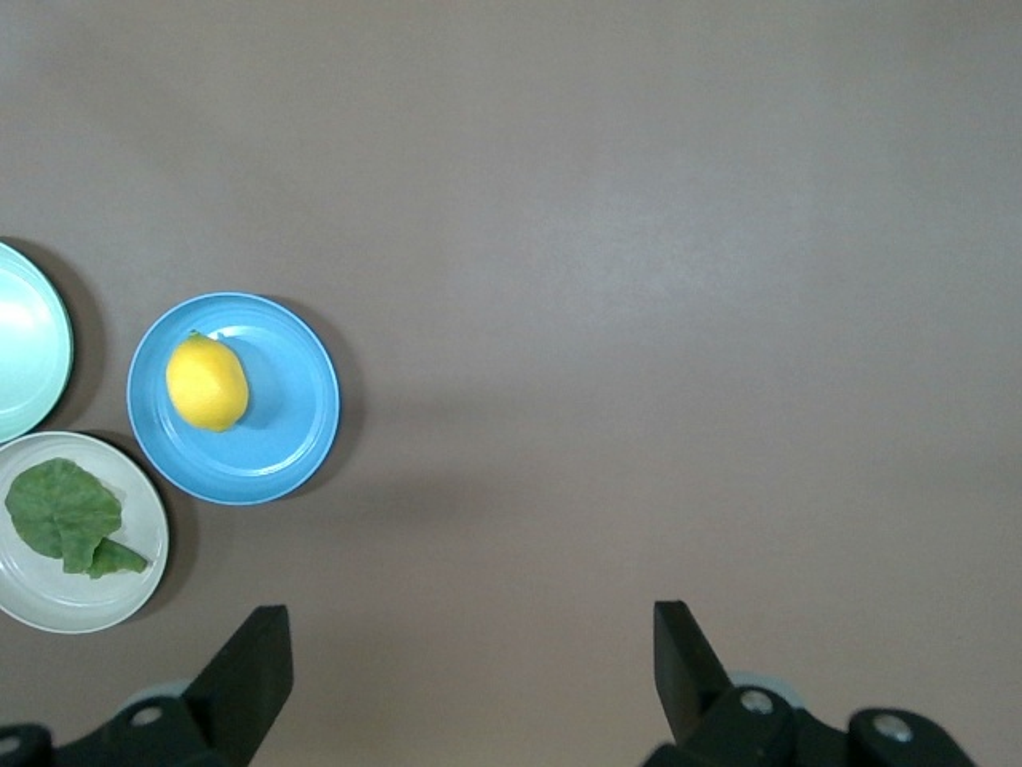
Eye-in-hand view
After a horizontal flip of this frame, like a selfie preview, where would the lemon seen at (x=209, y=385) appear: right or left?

right

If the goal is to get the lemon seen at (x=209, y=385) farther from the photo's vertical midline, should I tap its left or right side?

right

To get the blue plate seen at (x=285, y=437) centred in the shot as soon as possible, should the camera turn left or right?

left

